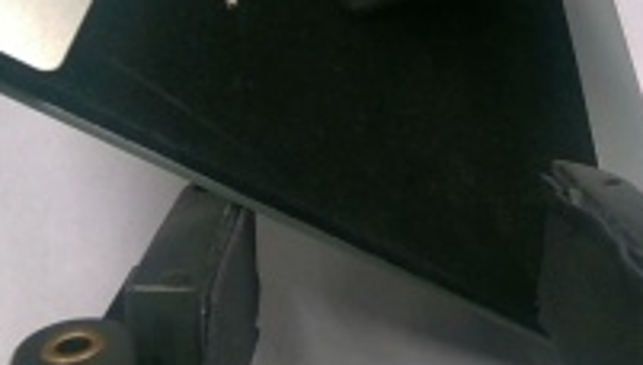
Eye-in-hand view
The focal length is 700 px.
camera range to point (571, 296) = 8.5 centimetres
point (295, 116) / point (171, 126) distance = 1.7 centimetres
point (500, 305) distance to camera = 9.2 centimetres
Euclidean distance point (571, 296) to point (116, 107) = 5.8 centimetres
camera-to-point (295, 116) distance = 8.7 centimetres
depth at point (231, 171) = 7.9 centimetres
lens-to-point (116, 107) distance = 7.5 centimetres
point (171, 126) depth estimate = 7.7 centimetres
